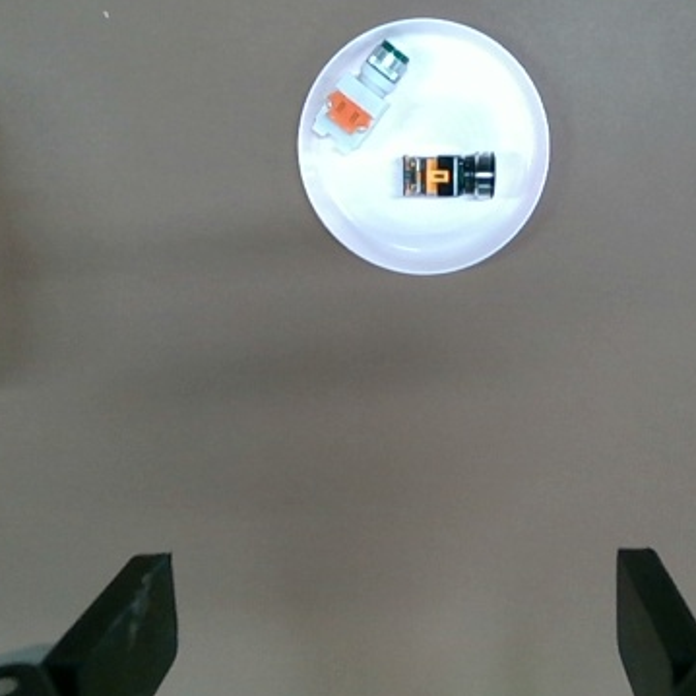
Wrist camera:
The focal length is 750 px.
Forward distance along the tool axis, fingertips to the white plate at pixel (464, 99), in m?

0.407 m

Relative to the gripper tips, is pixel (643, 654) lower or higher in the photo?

lower

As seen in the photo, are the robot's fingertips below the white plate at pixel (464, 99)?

yes

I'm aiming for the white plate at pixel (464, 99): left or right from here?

right

